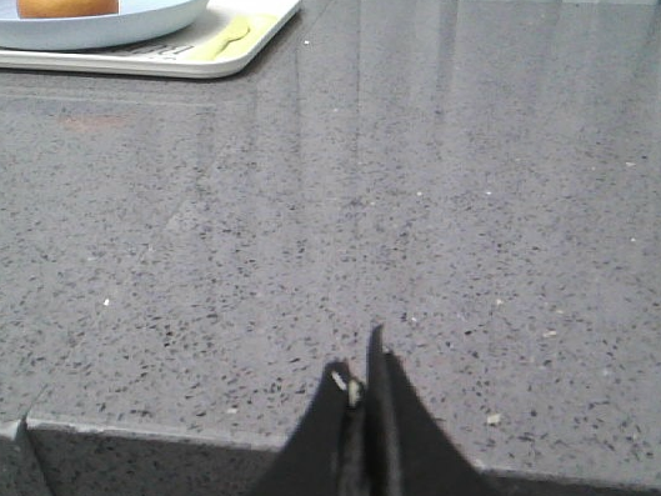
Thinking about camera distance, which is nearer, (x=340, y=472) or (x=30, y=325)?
(x=340, y=472)

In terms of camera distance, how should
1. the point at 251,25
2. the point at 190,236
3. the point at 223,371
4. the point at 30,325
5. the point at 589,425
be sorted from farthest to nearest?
the point at 251,25 → the point at 190,236 → the point at 30,325 → the point at 223,371 → the point at 589,425

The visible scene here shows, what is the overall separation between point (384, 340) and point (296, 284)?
0.05 m

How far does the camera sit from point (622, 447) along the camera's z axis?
0.579ft

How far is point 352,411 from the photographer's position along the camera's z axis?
93 millimetres

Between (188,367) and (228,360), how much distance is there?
1.3 centimetres

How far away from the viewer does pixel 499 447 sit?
177mm

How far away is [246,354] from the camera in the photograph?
8.33 inches

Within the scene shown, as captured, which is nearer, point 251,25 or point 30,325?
point 30,325

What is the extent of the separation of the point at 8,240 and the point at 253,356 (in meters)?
0.14

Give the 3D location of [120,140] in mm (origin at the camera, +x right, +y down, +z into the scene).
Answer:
(-121, -62, 362)

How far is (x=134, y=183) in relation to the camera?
31.9cm

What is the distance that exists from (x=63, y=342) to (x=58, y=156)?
0.16 metres

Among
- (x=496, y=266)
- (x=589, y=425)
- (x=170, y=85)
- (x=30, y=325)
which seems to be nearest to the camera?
(x=589, y=425)

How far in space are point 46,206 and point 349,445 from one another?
0.842ft

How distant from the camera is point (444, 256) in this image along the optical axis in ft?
0.85

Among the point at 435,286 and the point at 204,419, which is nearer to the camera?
the point at 204,419

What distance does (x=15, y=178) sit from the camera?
12.75 inches

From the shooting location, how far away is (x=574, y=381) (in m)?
0.20

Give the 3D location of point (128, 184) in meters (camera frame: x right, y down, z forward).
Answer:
(-0.103, -0.032, 0.317)

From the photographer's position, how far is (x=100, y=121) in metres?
0.39

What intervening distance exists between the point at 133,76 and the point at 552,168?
0.31 meters

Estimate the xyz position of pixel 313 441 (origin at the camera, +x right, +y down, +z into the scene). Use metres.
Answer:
(-0.002, 0.026, 0.084)
